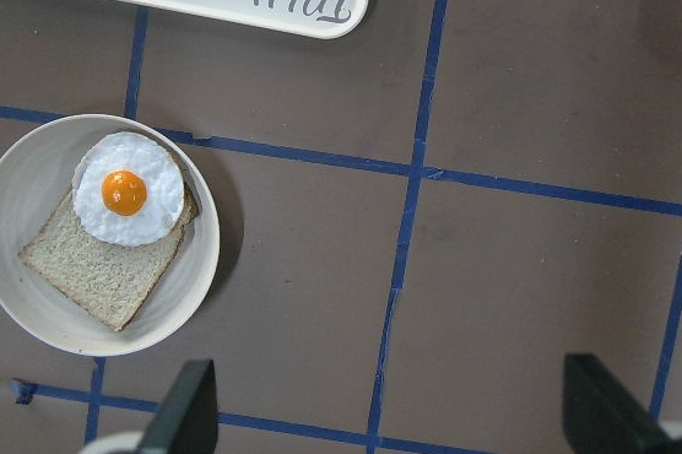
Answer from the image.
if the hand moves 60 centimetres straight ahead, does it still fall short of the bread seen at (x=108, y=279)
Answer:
no
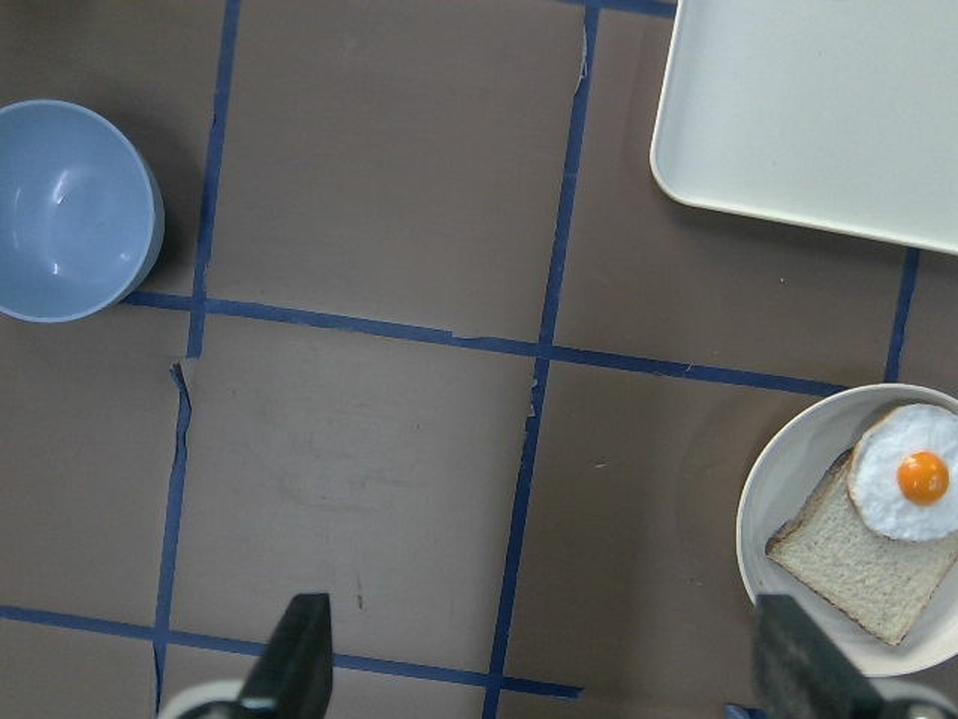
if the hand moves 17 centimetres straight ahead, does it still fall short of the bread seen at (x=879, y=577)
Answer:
yes
